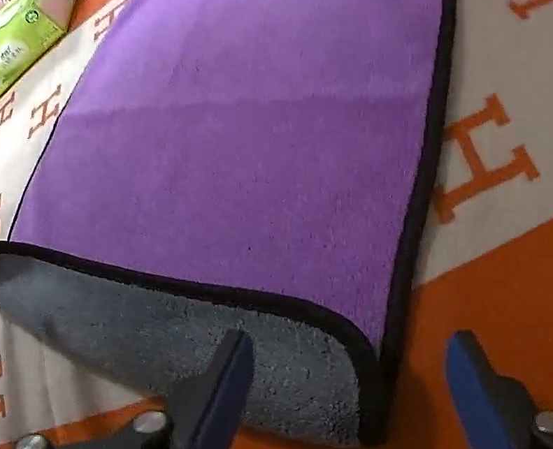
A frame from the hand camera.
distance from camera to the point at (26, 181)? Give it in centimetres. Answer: 31.5
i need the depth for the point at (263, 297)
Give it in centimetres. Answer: 16.6
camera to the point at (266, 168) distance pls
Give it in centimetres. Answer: 19.9
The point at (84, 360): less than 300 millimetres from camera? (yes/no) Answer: Yes.
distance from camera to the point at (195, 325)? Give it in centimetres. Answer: 17.8
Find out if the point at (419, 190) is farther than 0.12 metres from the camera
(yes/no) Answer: Yes.
